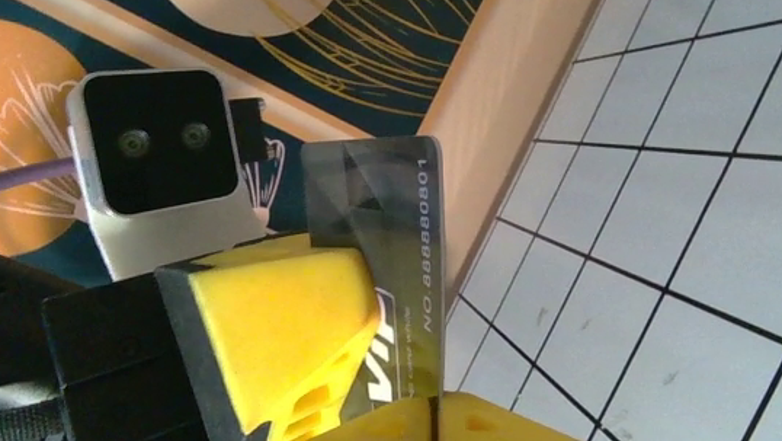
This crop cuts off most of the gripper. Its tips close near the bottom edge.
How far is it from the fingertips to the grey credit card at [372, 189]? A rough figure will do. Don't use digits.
four centimetres
